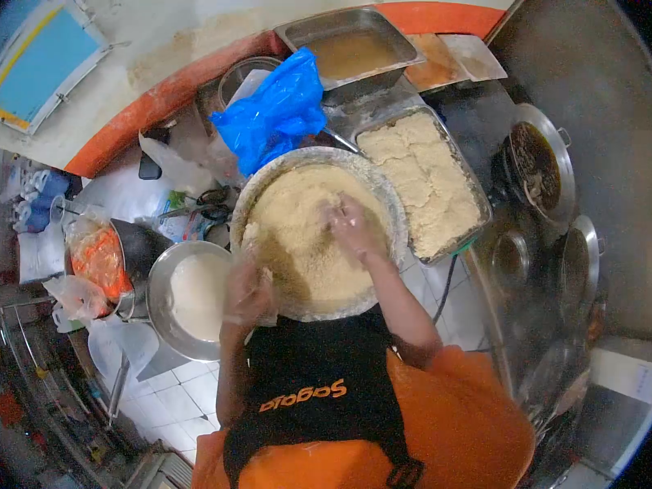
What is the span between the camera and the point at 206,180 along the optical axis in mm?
531

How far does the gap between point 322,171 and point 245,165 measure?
0.160 m

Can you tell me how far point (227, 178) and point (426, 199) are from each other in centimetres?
46.0

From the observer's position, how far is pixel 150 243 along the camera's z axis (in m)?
0.540

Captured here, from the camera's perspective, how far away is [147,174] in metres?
0.548

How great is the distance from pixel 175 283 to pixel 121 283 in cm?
15.0

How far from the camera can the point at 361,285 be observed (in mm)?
512

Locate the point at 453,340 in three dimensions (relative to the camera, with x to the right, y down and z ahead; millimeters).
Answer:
(928, 693, 1556)

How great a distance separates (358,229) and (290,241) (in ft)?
0.442

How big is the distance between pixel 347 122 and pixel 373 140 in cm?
11.1

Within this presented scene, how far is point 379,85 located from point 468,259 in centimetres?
73.1

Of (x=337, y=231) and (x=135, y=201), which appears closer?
(x=337, y=231)

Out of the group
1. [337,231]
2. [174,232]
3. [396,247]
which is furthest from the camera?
[174,232]

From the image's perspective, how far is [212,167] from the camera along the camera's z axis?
52.7cm

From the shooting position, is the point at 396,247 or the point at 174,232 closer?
the point at 396,247

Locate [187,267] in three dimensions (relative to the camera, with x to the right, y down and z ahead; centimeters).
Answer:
(-33.4, 5.7, 54.3)

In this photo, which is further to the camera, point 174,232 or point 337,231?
point 174,232

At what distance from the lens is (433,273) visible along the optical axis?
1.532 meters

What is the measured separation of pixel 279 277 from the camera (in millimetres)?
493

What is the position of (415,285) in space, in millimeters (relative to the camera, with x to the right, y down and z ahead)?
(589, 269, 1568)

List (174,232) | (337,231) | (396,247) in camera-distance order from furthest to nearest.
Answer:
(174,232) → (396,247) → (337,231)

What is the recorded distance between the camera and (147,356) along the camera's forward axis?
1.669 ft

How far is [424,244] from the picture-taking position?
1.849 ft
